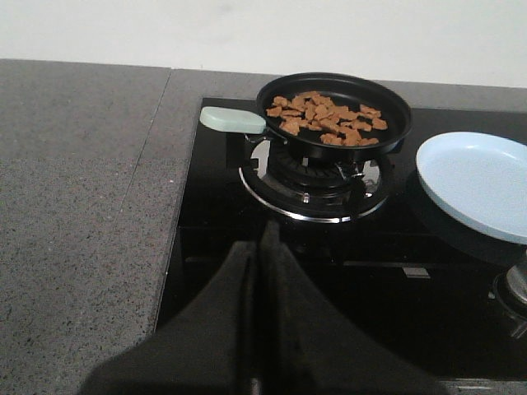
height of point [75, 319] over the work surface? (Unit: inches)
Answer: Its height is 0.0 in.
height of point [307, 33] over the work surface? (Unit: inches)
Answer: Its height is 2.8 in.
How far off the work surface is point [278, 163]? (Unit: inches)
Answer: Its height is 1.5 in.
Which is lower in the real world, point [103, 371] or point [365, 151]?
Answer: It's point [365, 151].
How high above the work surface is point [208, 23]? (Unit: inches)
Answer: Its height is 3.0 in.
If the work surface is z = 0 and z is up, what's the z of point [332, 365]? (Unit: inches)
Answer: Its height is 9.4 in.
